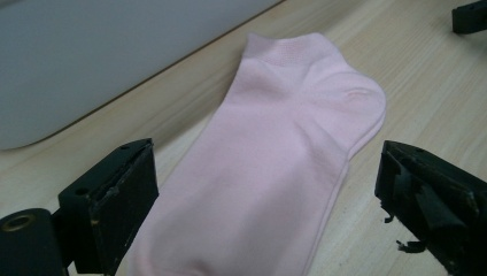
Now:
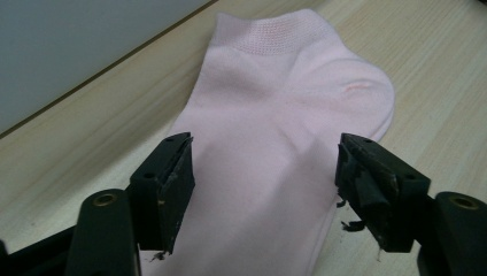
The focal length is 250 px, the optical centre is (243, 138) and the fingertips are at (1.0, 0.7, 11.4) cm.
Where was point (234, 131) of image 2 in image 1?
[260, 123]
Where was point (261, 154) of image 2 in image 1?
[281, 141]
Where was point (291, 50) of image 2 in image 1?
[304, 63]
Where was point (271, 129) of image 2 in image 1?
[289, 122]
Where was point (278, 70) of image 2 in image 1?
[295, 78]
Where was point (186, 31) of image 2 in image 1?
[223, 45]
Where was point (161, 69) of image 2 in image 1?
[203, 74]
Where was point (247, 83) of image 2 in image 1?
[271, 87]
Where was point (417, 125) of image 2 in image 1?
[404, 126]
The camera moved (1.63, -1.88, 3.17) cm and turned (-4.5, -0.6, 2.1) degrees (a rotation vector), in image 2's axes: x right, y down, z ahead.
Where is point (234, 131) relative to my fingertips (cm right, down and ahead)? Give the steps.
In image 1: (260, 123)
Lens distortion: small
Without the rotation = (260, 123) rotated by (4.5, 0.6, -2.1) degrees = (262, 102)
Parallax in y = 102 − 131 = -29 px
Pixels from centre = 102 − 138 = -36 px
Depth = (focal length × move down − pixels from centre × move ahead) / parallax = (250 × (-1.88) − (-36) × 3.17) / (-29) = (-470 − (-114.12)) / (-29) = -355.88 / (-29) = 12.3 cm
Right of the camera = (x − centre x) × depth / focal length = (234 − 243) × 12.3 / 250 = -0.4 cm
Down from the camera = (y − centre y) × depth / focal length = (131 − 138) × 12.3 / 250 = -0.3 cm
Offset = (right, down, depth) − fingertips = (-0.4, -0.3, 12.3) − (1.0, 0.7, 11.4) = (-1.4, -1.0, 0.9) cm
Is that point where the fingertips would close? maybe
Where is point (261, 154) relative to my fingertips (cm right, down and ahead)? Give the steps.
In image 1: (281, 141)
Lens distortion: small
Without the rotation = (281, 141) rotated by (4.5, 0.6, -2.1) degrees = (284, 120)
Parallax in y = 120 − 154 = -34 px
Pixels from centre = 120 − 138 = -18 px
Depth = (focal length × move down − pixels from centre × move ahead) / parallax = (250 × (-1.88) − (-18) × 3.17) / (-34) = (-470 − (-57.06)) / (-34) = -412.94 / (-34) = 12.1 cm
Right of the camera = (x − centre x) × depth / focal length = (261 − 243) × 12.1 / 250 = 0.9 cm
Down from the camera = (y − centre y) × depth / focal length = (154 − 138) × 12.1 / 250 = 0.8 cm
Offset = (right, down, depth) − fingertips = (0.9, 0.8, 12.1) − (1.0, 0.7, 11.4) = (-0.1, 0.1, 0.7) cm
Is that point where the fingertips would close? maybe
